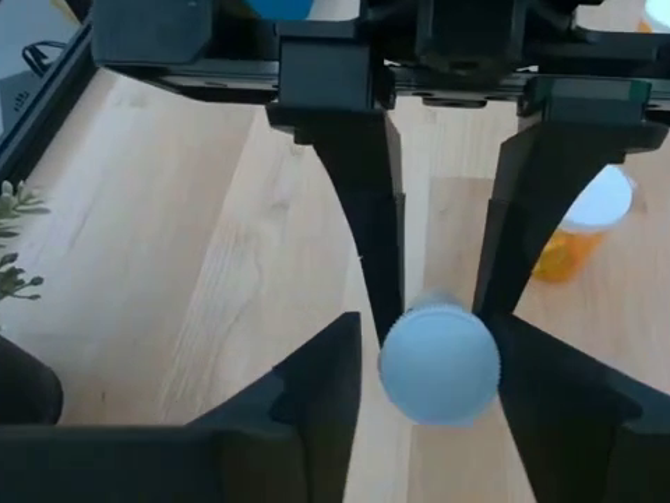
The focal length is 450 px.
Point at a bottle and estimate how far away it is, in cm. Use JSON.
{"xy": [602, 204], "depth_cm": 21.3}
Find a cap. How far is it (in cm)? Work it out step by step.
Location: (437, 363)
Edges: (378, 365), (499, 365)
Apparent size = 499 - 378 = 121 px
Physical size ~ 2.6 cm
Distance = focal length * physical size / apparent size = 450 * 2.6 / 121 = 9.7 cm
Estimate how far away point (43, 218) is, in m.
0.313
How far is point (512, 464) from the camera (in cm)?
21.8
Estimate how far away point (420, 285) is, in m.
0.270
